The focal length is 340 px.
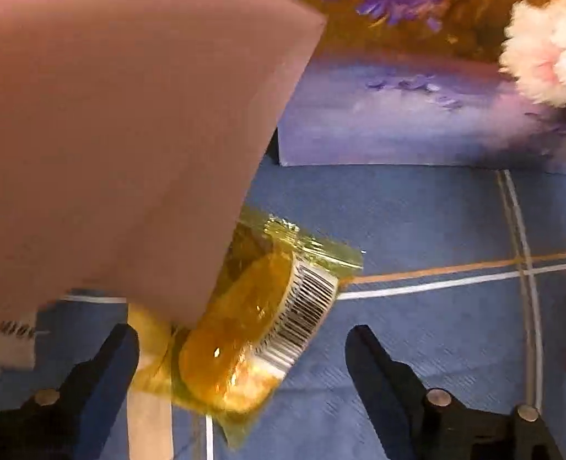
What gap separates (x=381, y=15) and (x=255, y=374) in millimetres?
153

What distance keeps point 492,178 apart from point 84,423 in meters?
0.24

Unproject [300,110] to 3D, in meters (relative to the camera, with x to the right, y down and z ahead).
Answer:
(0.010, -0.059, 0.160)

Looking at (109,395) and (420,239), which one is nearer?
(109,395)

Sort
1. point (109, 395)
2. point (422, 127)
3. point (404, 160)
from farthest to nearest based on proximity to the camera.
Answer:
point (404, 160), point (422, 127), point (109, 395)

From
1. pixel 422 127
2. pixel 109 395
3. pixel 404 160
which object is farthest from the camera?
pixel 404 160

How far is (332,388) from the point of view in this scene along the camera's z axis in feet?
0.51

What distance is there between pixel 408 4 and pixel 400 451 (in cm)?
15.2

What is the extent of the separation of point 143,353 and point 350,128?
163mm

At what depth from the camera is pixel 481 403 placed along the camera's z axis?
0.490 ft

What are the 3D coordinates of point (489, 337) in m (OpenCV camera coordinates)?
(0.121, 0.059, 0.162)

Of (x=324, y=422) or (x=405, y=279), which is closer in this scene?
(x=324, y=422)

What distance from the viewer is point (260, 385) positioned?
0.411 ft

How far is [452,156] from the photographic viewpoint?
0.617 feet

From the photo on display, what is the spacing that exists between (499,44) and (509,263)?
126mm

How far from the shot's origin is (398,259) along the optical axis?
178 millimetres

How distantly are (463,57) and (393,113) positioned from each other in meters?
0.05

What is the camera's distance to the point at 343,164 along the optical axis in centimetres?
19.5

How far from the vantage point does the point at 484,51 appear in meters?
0.12

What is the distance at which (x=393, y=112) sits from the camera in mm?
161

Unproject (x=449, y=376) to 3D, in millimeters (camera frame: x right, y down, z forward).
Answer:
(93, 78, 156)

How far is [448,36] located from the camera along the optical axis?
120mm

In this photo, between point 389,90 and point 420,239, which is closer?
point 389,90
